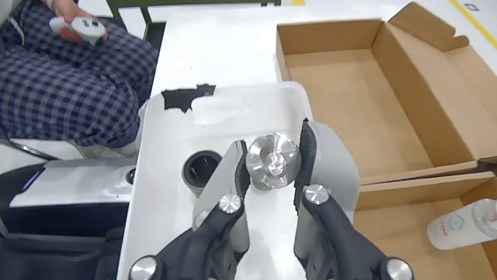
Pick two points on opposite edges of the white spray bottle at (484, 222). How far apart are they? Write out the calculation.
True size ≈ 4.1 cm
Opposite edges: (479, 200), (489, 240)
Size in the image = sqrt((489 - 479)^2 + (240 - 200)^2) = 41 px
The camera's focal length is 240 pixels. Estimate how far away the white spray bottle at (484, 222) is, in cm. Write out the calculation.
Depth = focal length * true size / size in the image = 240 * 4.1 / 41 = 24.0 cm
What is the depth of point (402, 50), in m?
0.408
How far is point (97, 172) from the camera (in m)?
0.586
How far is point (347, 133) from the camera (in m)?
0.386
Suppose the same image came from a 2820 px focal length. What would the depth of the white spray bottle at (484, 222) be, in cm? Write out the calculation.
Depth = focal length * true size / size in the image = 2820 * 4.1 / 41 = 282.0 cm
